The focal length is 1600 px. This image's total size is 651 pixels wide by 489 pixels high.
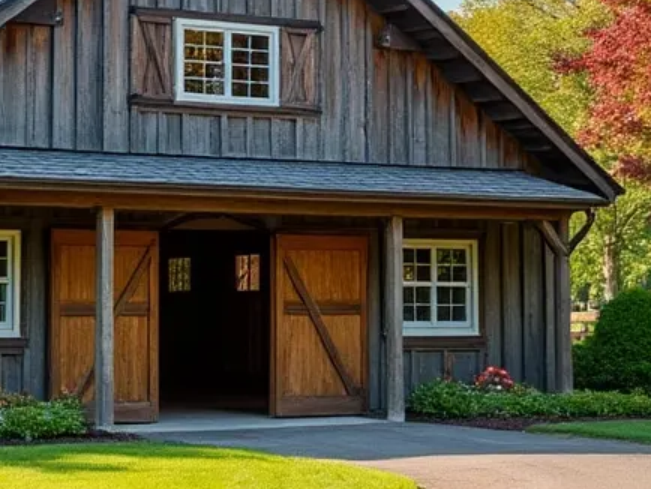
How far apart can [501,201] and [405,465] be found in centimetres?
644

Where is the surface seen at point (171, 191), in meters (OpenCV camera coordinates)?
(-1.73, -0.60, 17.96)

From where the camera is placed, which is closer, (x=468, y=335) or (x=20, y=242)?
(x=20, y=242)

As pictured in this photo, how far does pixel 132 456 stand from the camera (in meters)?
14.9

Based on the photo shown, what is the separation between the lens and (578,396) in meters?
20.7

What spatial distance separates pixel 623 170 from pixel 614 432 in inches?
159

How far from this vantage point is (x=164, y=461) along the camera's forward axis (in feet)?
47.5

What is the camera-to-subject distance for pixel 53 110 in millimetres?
18756

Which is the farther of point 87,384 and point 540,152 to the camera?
point 540,152

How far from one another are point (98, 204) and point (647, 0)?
7.28 m

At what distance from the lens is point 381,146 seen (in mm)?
21337

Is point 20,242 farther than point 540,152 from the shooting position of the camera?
No

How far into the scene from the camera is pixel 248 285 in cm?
2466

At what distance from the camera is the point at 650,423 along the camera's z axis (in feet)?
62.5

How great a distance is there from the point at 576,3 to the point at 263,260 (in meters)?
13.5

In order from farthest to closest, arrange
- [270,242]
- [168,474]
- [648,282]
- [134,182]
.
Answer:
1. [648,282]
2. [270,242]
3. [134,182]
4. [168,474]

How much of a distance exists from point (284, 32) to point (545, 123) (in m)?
3.84

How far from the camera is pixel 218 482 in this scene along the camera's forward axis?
13056 mm

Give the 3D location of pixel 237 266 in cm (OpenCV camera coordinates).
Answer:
(-136, 34, 2479)

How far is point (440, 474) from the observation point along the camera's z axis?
46.1 ft

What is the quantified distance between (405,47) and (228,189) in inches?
175

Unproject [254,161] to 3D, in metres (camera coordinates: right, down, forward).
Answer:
(-0.90, -1.05, 20.12)

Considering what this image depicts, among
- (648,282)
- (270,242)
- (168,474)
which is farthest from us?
(648,282)
